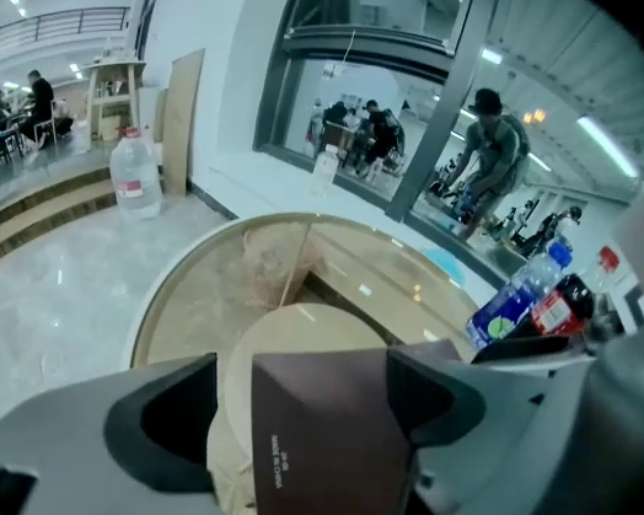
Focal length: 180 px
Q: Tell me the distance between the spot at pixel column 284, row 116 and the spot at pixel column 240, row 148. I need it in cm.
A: 34.9 centimetres.
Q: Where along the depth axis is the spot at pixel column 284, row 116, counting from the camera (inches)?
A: 38.4 inches.
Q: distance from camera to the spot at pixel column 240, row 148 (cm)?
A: 91.6 centimetres.
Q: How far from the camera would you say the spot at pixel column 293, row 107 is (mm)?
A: 975 millimetres.
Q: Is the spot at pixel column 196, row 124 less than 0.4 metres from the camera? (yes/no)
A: No.
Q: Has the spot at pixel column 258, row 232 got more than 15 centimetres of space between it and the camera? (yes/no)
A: Yes.
